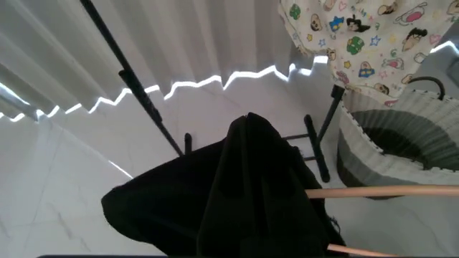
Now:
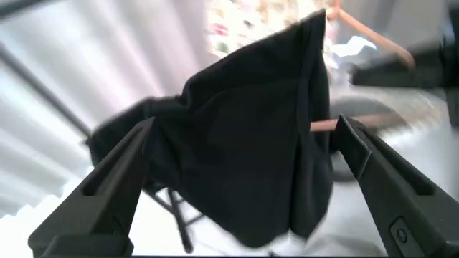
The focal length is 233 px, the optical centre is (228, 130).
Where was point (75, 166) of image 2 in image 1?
[109, 88]
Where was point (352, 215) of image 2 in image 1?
[356, 229]
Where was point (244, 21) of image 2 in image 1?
out of view
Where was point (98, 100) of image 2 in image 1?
[145, 27]
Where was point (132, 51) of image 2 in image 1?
out of view
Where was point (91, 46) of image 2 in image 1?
out of view
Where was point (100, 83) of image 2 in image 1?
[151, 9]
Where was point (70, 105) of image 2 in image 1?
[117, 24]
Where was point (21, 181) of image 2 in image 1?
[58, 83]
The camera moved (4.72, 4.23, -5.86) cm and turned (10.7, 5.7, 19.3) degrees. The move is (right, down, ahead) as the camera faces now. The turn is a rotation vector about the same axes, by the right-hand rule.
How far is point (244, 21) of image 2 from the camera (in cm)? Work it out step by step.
In image 1: out of view, so can't triangulate
Depth ≈ 73.3 cm
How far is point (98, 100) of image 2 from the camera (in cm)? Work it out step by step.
In image 1: (145, 27)
Lens distortion: small
With the camera's turn undone = (145, 27) rotated by (-10.7, -5.7, -19.3) degrees = (101, 107)
Disparity in y = 107 - 100 = 7 px, too small to triangulate
Depth ≈ 125.9 cm
